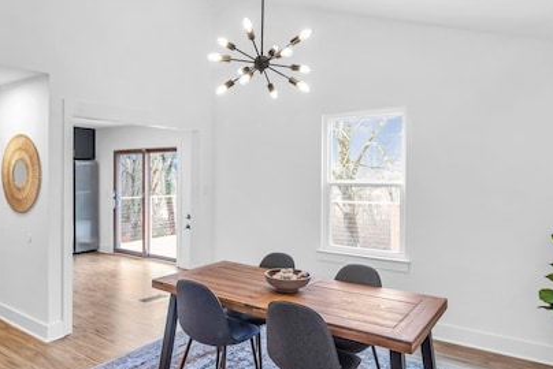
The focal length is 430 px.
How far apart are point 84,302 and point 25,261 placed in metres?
1.14

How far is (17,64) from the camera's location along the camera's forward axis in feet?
10.8

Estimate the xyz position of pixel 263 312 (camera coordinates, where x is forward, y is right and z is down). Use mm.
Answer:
(2438, -81, 727)

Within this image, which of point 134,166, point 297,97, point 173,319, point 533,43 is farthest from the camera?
point 134,166

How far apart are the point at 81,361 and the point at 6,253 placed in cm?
157

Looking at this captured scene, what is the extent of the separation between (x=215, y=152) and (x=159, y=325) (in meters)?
2.24

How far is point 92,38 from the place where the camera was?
3877 mm

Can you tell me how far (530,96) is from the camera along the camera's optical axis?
3576 millimetres

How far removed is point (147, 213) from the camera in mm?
7410

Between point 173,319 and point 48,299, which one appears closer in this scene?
point 173,319

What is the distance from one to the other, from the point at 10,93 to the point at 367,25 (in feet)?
11.5

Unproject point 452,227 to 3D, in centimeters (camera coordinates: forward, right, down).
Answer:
(393, 152, 38)

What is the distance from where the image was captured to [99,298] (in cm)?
497

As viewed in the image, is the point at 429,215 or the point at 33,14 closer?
the point at 33,14

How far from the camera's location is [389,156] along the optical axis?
14.0ft

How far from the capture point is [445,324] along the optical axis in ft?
13.0

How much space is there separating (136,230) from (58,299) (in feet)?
13.0

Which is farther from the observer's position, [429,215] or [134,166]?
[134,166]

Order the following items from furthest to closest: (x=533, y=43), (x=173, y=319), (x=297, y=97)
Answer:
(x=297, y=97)
(x=533, y=43)
(x=173, y=319)

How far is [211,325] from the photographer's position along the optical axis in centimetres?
256

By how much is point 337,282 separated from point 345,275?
0.52 ft

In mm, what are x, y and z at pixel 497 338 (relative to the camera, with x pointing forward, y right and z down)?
(3744, 1819, 1282)

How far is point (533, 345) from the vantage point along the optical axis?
11.9 ft
